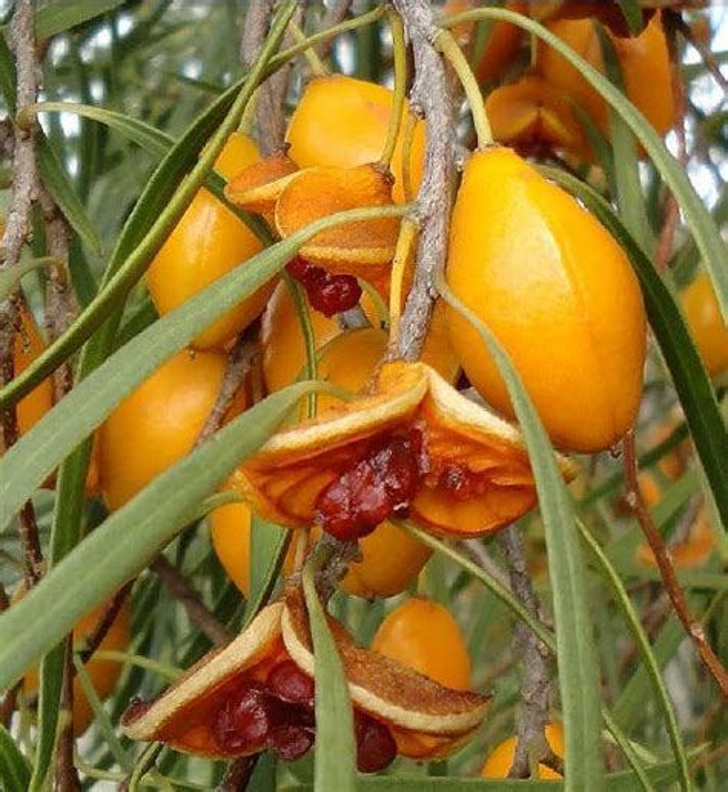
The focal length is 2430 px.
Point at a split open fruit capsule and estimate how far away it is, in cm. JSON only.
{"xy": [286, 693], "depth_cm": 15.2}
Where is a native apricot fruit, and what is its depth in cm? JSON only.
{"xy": [546, 301], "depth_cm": 15.1}
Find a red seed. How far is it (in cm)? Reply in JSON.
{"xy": [372, 743], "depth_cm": 15.5}
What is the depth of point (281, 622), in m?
0.150
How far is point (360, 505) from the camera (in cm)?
14.5
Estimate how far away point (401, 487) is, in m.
0.145
